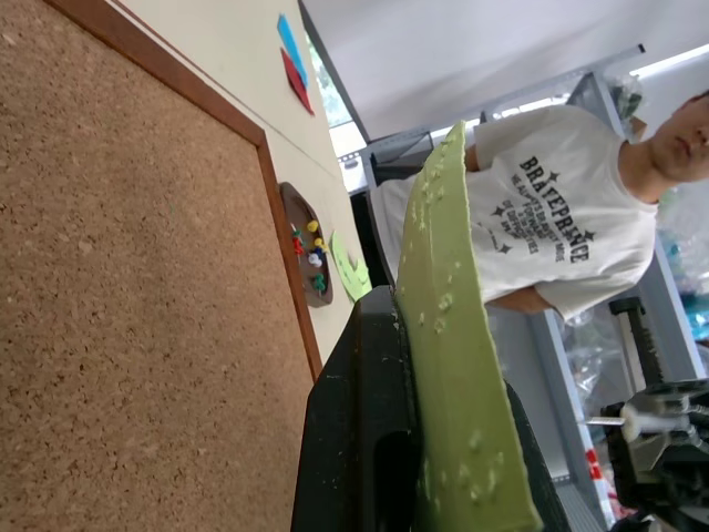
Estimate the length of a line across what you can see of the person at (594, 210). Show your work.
Real span ≈ 41.6 cm
Edges: (584, 111), (603, 300)
Span in the image = √((603 − 584)² + (300 − 111)²) = 190 px
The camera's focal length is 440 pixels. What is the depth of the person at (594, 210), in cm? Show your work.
Depth = focal length × real span / span in the image = 440 × 41.6 / 190 = 96.3 cm
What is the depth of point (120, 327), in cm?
13.6
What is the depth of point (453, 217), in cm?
7.0
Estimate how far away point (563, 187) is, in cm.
89.8
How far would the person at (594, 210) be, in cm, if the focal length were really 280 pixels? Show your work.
Depth = focal length × real span / span in the image = 280 × 41.6 / 190 = 61.3 cm
